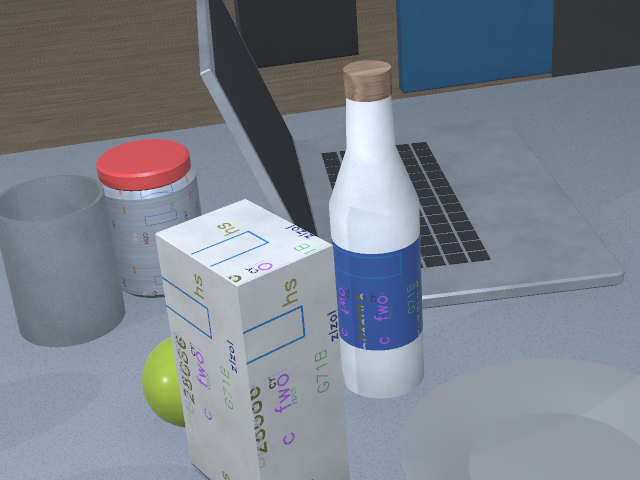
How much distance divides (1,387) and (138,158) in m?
0.21

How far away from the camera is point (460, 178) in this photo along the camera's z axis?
1.03 m

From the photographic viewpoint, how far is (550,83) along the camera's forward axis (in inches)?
50.67

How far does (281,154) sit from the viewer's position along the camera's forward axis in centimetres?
94.4

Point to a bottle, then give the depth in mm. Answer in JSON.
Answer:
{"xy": [376, 245], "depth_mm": 691}

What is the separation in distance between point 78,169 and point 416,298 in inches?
21.63

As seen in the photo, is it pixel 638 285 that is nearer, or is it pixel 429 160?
pixel 638 285

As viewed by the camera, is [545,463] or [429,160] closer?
[545,463]

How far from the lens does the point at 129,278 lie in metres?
0.88

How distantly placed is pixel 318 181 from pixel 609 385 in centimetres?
41.7

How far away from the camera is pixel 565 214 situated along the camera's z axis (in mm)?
951

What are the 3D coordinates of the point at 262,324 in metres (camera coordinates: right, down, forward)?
(-0.031, 0.045, 0.573)

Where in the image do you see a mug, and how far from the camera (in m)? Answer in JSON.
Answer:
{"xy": [60, 260], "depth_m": 0.802}

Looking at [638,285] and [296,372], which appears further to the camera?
[638,285]

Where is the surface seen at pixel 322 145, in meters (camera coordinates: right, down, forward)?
(0.003, -0.100, 1.132)

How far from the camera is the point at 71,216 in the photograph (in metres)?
0.79

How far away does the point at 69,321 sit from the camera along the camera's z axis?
0.83 metres

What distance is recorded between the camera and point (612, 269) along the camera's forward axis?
2.819ft

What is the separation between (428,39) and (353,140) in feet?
8.54
